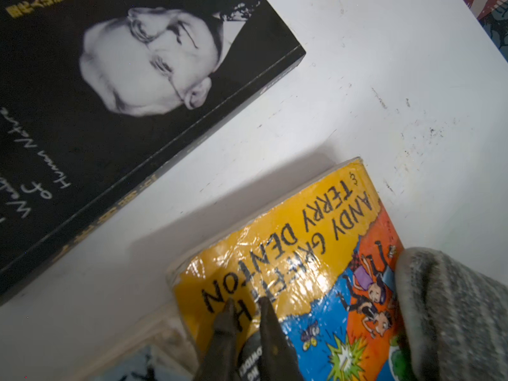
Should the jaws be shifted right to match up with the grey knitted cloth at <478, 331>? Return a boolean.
True
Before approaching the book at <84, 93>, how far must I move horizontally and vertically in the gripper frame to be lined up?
The alignment correction needed for the book at <84, 93> in the tool frame is 7.3 centimetres left and 8.0 centimetres up.
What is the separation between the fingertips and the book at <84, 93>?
The distance from the fingertips to the book at <84, 93> is 11.6 centimetres.
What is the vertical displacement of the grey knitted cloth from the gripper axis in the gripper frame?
Relative to where the jaws point in the wrist view, the grey knitted cloth is 1.9 centimetres down.
